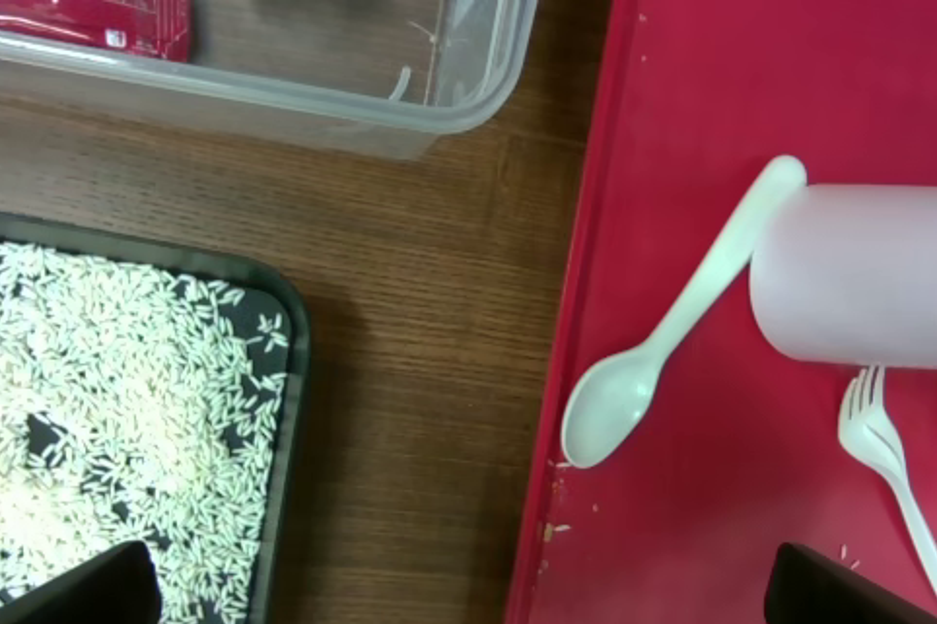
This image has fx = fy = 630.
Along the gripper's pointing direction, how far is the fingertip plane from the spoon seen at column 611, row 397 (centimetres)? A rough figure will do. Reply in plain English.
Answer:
The remaining forward travel before the fingers are even with the spoon is 16 centimeters.
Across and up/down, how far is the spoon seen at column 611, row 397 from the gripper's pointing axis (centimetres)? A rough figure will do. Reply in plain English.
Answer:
To center the spoon seen at column 611, row 397 on the tool axis, the gripper moves 6 centimeters right and 6 centimeters down.
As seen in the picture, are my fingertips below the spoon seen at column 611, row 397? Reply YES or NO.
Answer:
YES.
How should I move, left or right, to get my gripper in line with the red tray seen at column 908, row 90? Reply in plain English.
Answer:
For alignment with the red tray, the direction of travel is right.
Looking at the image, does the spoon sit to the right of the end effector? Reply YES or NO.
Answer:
YES
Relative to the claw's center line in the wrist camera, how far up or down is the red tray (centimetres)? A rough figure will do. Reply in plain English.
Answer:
For the arm to point straight at the red tray, its up/down shift in the gripper's own frame is 5 centimeters up.
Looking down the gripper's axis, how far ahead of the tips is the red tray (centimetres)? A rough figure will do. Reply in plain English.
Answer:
The remaining forward travel before the fingers are even with the red tray is 23 centimeters.
